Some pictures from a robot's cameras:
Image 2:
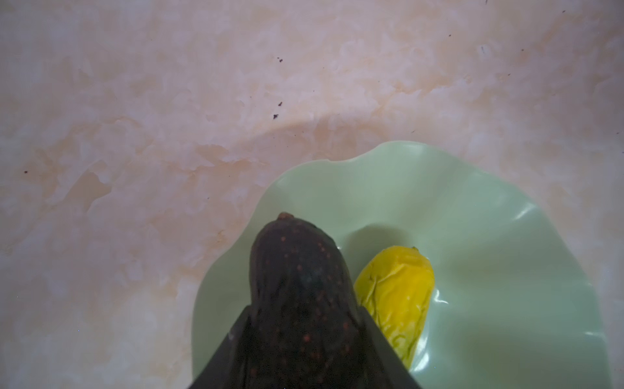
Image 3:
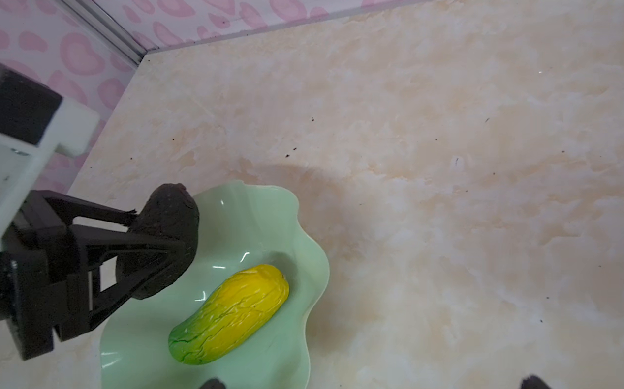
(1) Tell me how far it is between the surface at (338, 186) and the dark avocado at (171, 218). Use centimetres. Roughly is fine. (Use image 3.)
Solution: 16 cm
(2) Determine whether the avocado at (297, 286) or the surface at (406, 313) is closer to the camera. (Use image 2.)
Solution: the avocado at (297, 286)
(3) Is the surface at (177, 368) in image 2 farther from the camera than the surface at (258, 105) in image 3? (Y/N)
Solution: N
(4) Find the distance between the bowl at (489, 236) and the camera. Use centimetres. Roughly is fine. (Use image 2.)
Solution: 14 cm
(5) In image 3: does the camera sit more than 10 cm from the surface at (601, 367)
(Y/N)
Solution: Y
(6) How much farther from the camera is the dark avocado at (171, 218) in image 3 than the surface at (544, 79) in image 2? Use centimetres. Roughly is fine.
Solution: 10 cm
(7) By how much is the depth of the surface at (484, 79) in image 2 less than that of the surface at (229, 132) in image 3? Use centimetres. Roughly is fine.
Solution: 29 cm
